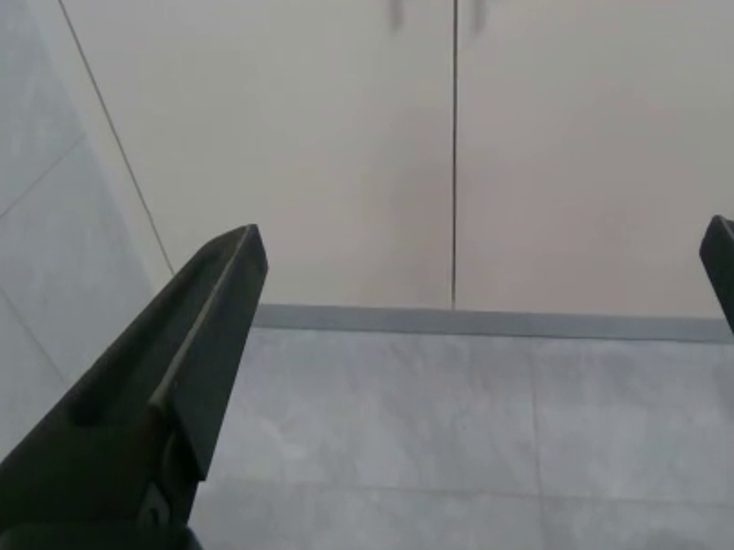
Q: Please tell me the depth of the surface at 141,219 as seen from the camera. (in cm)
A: 83.2
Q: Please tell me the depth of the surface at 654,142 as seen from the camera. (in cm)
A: 64.1
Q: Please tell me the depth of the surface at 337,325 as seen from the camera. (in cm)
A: 103.7
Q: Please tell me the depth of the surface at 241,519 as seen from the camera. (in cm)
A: 81.6
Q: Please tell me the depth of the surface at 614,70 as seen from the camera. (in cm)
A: 58.9
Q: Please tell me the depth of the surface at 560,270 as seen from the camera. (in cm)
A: 80.8
